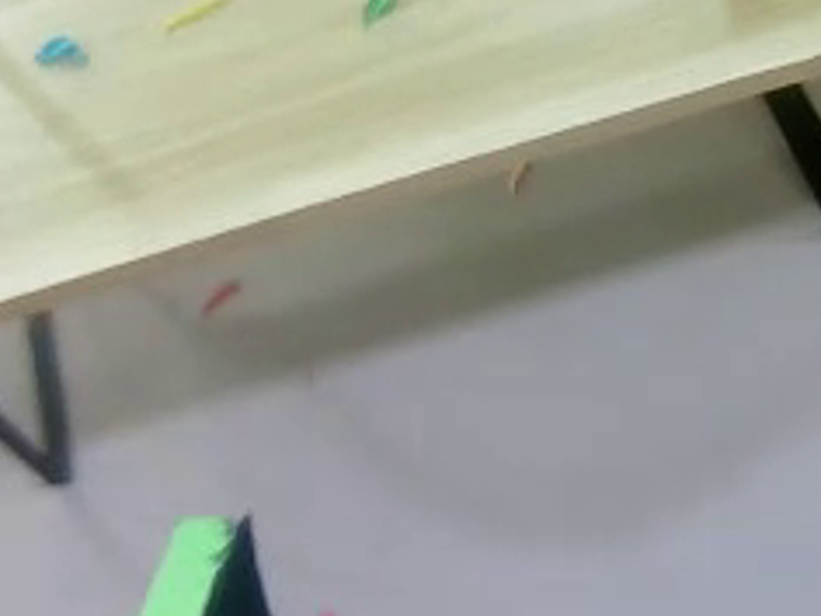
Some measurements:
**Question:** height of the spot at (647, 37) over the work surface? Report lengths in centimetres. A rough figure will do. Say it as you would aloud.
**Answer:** sixteen centimetres

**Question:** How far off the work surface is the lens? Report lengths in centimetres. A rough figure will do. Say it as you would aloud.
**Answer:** fifty-five centimetres

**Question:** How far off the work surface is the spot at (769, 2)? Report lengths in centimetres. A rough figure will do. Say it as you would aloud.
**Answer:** sixteen centimetres

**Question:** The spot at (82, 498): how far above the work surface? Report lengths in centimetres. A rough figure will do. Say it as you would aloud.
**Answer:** zero centimetres

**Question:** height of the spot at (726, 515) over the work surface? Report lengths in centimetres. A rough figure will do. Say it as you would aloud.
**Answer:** zero centimetres

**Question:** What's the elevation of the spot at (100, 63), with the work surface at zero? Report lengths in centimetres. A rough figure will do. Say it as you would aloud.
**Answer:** sixteen centimetres

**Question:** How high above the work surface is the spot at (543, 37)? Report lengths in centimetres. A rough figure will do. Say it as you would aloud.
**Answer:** sixteen centimetres

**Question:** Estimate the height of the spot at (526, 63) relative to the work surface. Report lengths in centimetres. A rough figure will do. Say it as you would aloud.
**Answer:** sixteen centimetres

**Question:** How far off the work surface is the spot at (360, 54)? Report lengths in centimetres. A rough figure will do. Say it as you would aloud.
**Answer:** sixteen centimetres

